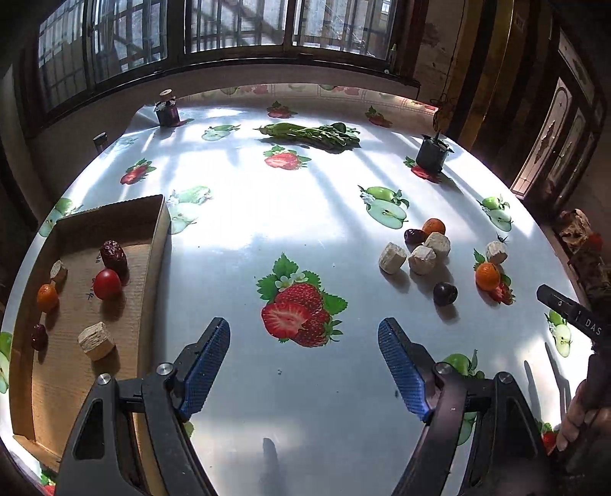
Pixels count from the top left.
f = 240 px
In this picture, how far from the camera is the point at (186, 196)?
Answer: 0.280 meters
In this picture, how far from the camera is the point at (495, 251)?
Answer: 0.242 meters
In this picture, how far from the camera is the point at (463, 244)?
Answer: 0.275 meters
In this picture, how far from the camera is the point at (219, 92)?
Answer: 0.494 meters
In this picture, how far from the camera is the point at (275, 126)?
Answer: 0.385 meters
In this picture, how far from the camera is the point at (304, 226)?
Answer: 0.262 meters
